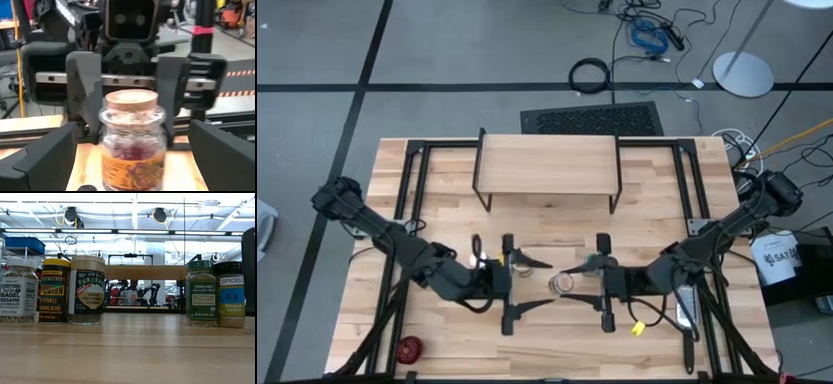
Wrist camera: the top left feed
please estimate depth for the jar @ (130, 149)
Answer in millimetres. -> 110 millimetres.
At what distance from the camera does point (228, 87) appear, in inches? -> 97.4 inches.
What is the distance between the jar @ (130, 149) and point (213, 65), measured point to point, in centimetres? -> 13.5 centimetres.
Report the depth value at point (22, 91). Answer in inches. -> 43.3 inches.
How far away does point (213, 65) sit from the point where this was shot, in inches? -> 8.0 inches.
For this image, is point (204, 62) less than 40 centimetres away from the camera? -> Yes.
